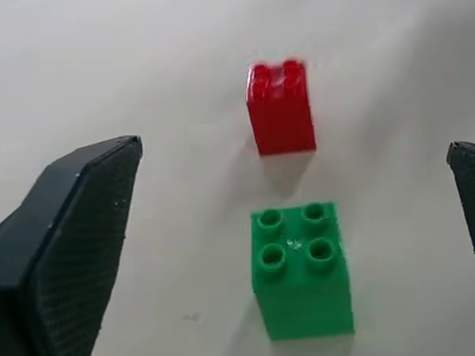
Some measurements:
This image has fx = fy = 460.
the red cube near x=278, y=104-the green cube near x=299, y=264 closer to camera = green cube
